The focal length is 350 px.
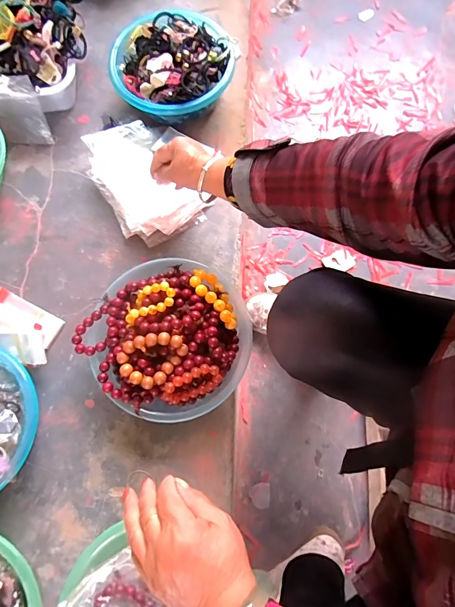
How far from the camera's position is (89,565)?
0.447m

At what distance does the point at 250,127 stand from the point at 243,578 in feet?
3.090

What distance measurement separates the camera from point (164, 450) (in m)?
0.547

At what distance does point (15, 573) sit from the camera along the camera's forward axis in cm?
46.0

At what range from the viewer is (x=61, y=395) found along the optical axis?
22.40 inches

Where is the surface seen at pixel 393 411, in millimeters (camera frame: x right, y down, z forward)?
(165, 107, 344)

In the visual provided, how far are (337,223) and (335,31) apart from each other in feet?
3.265

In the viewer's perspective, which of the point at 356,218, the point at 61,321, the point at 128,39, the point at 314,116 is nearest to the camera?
the point at 356,218

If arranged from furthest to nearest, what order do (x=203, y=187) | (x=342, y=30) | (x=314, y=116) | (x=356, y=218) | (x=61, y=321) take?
(x=342, y=30)
(x=314, y=116)
(x=61, y=321)
(x=203, y=187)
(x=356, y=218)

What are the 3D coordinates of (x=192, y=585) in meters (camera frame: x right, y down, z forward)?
(-0.027, 0.216, 0.267)

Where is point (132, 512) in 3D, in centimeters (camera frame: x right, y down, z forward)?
(-8.7, 19.2, 32.1)

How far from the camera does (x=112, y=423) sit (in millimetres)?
556

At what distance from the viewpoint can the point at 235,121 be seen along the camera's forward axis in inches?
27.70

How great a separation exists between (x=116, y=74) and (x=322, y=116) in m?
0.537

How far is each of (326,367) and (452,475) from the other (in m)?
0.149

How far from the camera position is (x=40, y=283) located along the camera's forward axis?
2.023 ft

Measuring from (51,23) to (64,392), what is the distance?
2.071ft

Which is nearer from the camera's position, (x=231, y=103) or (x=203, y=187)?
(x=203, y=187)

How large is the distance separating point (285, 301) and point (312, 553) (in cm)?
52.1

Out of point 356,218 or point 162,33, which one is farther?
point 162,33

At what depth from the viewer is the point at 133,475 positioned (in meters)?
0.536

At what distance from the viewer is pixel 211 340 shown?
48.8 centimetres
